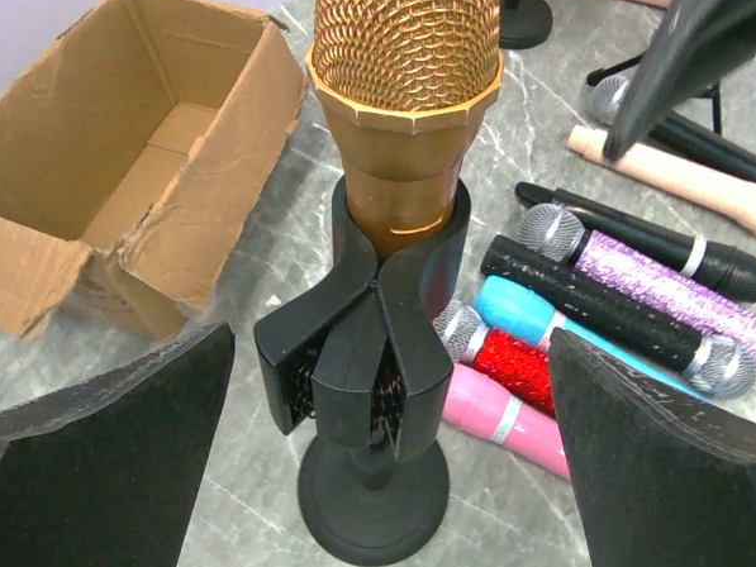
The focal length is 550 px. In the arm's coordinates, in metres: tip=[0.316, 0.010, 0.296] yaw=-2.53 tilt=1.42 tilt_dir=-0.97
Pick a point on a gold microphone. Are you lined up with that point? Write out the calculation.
Gold microphone: pixel (403, 62)
Going straight down, the gripper lands at: (391, 497)
Error right in the image ≈ 0.002 m
Error up in the image ≈ 0.078 m
Image right, in the arm's axes = (cos(yaw), sin(yaw)) = (cos(-2.53), sin(-2.53)) = (-0.819, -0.574)
Image up, in the arm's axes = (-sin(yaw), cos(yaw)) = (0.574, -0.819)
Move = error right · image right + error up · image up = 0.002 · (-0.819, -0.574) + 0.078 · (0.574, -0.819) = (0.043, -0.065) m
New position = tip + move = (0.316, 0.010) + (0.043, -0.065) = (0.359, -0.055) m
Distance to move = √(0.043² + (-0.065)²) = 0.078 m
Lined up (within 0.02 m)? 0.078 ≥ 0.02, so no
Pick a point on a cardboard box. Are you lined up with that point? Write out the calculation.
Cardboard box: pixel (94, 189)
Going straight down, the gripper lands at: (391, 497)
Error right in the image ≈ -0.274 m
Error up in the image ≈ 0.251 m
Image right, in the arm's axes = (cos(yaw), sin(yaw)) = (cos(-2.53), sin(-2.53)) = (-0.819, -0.574)
Image up, in the arm's axes = (-sin(yaw), cos(yaw)) = (0.574, -0.819)
Move = error right · image right + error up · image up = -0.274 · (-0.819, -0.574) + 0.251 · (0.574, -0.819) = (0.368, -0.048) m
New position = tip + move = (0.316, 0.010) + (0.368, -0.048) = (0.684, -0.038) m
Distance to move = √(0.368² + (-0.048)²) = 0.371 m
Lined up (within 0.02 m)? 0.371 ≥ 0.02, so no
